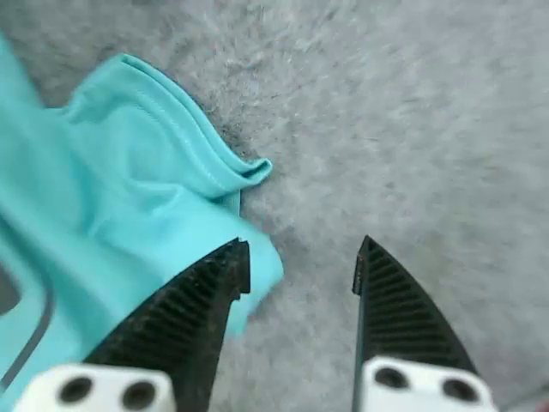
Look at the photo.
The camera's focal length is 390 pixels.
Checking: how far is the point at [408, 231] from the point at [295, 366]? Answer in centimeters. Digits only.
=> 10.5
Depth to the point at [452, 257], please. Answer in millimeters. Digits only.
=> 229
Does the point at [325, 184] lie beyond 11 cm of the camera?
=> Yes.
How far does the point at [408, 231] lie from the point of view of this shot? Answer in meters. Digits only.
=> 0.222
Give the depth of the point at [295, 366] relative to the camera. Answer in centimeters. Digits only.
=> 23.5
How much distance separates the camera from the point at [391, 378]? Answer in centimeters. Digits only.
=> 7.6
